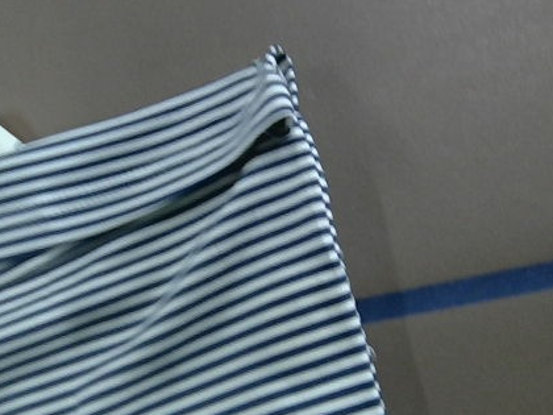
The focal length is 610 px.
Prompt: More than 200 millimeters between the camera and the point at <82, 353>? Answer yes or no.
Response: yes

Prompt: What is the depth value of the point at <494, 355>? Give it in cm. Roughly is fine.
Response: about 21 centimeters

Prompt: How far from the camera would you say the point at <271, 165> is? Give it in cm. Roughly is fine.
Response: about 23 centimeters

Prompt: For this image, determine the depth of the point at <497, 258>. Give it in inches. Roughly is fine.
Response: about 9 inches

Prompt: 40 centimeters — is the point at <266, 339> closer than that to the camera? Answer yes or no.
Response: yes

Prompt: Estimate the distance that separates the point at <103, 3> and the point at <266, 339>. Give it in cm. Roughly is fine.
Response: about 17 centimeters

